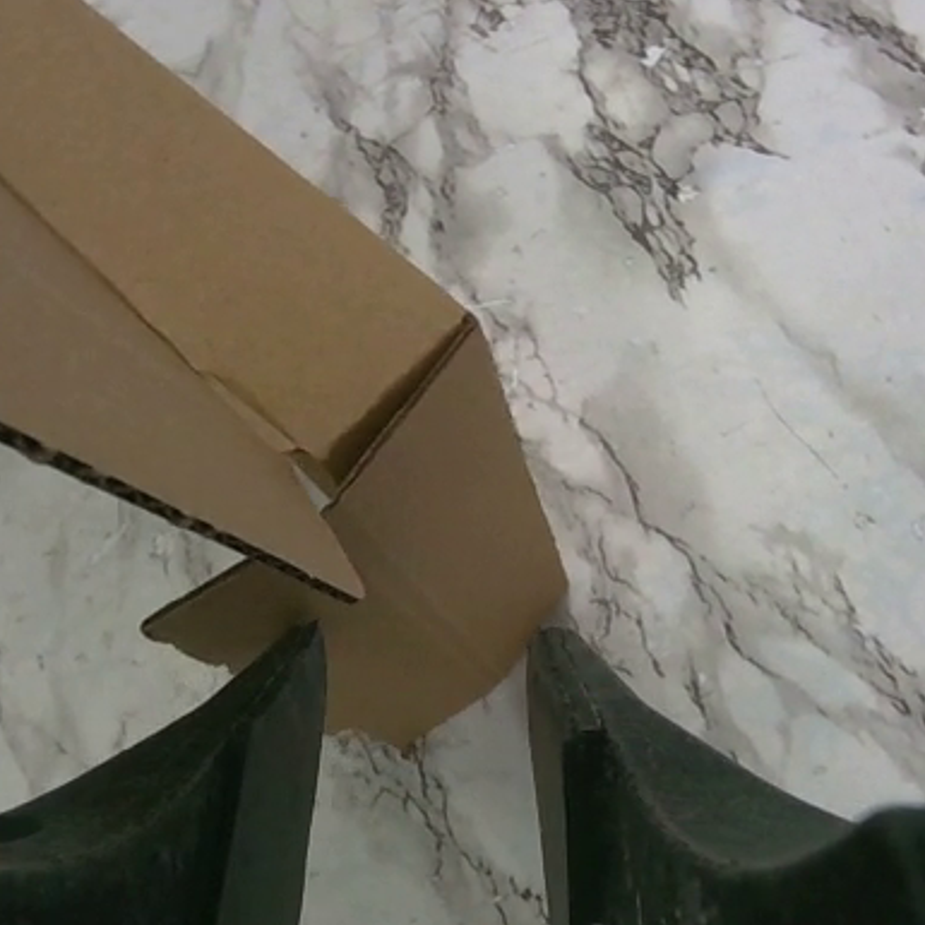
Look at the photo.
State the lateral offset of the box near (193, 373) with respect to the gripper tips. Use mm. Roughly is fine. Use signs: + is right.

-29

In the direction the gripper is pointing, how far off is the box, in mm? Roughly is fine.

15

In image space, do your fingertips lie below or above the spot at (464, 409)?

below

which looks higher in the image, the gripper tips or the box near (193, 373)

the box near (193, 373)

